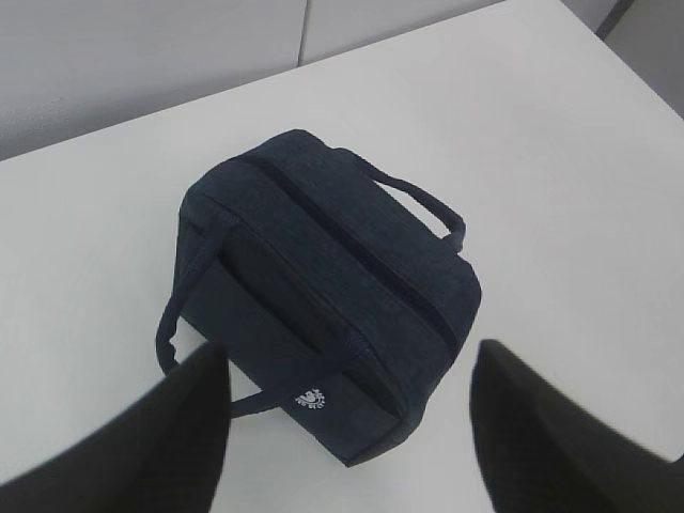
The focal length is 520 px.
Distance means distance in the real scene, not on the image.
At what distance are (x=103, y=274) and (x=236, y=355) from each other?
15.7 cm

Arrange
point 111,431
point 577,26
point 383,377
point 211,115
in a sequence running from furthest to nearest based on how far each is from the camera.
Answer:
1. point 577,26
2. point 211,115
3. point 383,377
4. point 111,431

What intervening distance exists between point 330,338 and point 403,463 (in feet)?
0.66

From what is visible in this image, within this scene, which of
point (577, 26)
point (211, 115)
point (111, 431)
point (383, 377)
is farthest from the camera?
point (577, 26)

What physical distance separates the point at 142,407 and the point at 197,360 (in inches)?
0.73

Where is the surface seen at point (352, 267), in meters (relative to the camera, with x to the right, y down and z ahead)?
(0.007, 0.018, 0.336)

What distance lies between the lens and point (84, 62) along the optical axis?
1.667 ft

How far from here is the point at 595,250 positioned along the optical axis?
619mm

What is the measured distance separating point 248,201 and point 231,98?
32.0 cm

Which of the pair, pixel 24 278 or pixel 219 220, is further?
pixel 24 278

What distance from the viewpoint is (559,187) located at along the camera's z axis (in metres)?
0.66

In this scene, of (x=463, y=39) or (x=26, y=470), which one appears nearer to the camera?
(x=26, y=470)

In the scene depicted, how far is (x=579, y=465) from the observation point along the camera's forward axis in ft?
0.24

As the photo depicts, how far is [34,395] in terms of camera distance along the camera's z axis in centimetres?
42.9

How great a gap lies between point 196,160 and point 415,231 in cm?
30.1

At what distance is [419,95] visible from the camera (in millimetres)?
687

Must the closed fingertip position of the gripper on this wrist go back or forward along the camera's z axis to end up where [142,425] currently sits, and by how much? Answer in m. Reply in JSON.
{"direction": "back", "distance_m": 0.037}

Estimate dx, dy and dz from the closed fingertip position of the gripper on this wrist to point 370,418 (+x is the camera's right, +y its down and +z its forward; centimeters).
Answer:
(1.6, 8.4, 23.3)

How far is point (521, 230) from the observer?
61.2cm

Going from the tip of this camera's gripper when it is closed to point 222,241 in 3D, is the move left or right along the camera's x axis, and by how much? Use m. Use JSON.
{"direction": "left", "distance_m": 0.079}

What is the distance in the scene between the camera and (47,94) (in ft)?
1.69

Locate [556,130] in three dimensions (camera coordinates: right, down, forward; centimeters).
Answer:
(28.6, -14.5, 70.7)

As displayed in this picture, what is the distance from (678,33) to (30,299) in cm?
123.9

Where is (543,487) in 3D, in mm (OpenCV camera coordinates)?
(32, 39, 83)

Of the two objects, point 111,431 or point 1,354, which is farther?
point 1,354

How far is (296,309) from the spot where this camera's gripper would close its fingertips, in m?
0.21

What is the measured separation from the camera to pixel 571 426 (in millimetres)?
83
